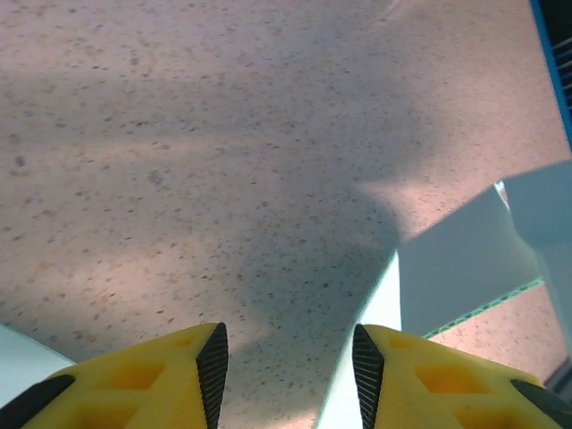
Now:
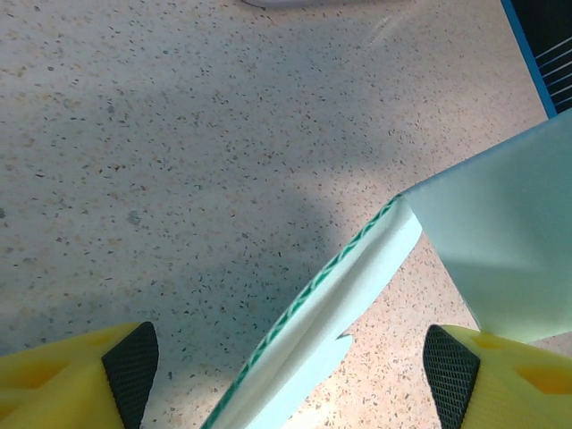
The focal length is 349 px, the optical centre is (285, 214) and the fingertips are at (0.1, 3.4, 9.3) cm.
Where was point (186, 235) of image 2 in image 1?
[207, 199]
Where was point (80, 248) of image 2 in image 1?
[101, 204]
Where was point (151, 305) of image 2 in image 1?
[170, 267]
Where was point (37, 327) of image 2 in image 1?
[55, 282]
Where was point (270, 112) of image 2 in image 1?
[294, 79]
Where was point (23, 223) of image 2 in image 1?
[43, 174]
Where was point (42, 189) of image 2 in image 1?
[63, 139]
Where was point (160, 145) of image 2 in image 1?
[184, 103]
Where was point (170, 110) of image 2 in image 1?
[195, 67]
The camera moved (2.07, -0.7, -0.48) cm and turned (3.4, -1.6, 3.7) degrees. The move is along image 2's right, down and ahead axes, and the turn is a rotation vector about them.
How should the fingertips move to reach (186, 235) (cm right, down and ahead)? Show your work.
Match in image 1: (207, 199)
Lens distortion: small
Without the rotation = (207, 199) rotated by (-3.4, 1.6, -3.7) degrees = (217, 224)
Shift in x = 217 - 186 = 31 px
Pixels from centre = 217 - 285 = -68 px
Depth = (focal length * move right - pixels from centre * move ahead) / shift = (349 * 2.07 - (-68) * (-0.48)) / 31 = (722.43 - 32.64) / 31 = 689.79 / 31 = 22.3 cm
Right of the camera = (x - centre x) * depth / focal length = (186 - 285) * 22.3 / 349 = -6.3 cm
Down from the camera = (y - centre y) * depth / focal length = (235 - 214) * 22.3 / 349 = 1.3 cm
From the fingertips = (right, down, depth) - fingertips = (-6.3, 1.3, 22.3) - (0.1, 3.4, 9.3) = (-6.4, -2.1, 13.0) cm
Between the fingers? no
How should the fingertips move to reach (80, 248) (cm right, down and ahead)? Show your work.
Match in image 1: (101, 204)
Lens distortion: small
Without the rotation = (101, 204) rotated by (-3.4, 1.6, -3.7) degrees = (113, 236)
Shift in x = 113 - 80 = 33 px
Pixels from centre = 113 - 285 = -172 px
Depth = (focal length * move right - pixels from centre * move ahead) / shift = (349 * 2.07 - (-172) * (-0.48)) / 33 = (722.43 - 82.56) / 33 = 639.87 / 33 = 19.4 cm
Right of the camera = (x - centre x) * depth / focal length = (80 - 285) * 19.4 / 349 = -11.4 cm
Down from the camera = (y - centre y) * depth / focal length = (248 - 214) * 19.4 / 349 = 1.9 cm
From the fingertips = (right, down, depth) - fingertips = (-11.4, 1.9, 19.4) - (0.1, 3.4, 9.3) = (-11.5, -1.5, 10.1) cm
Between the fingers? no
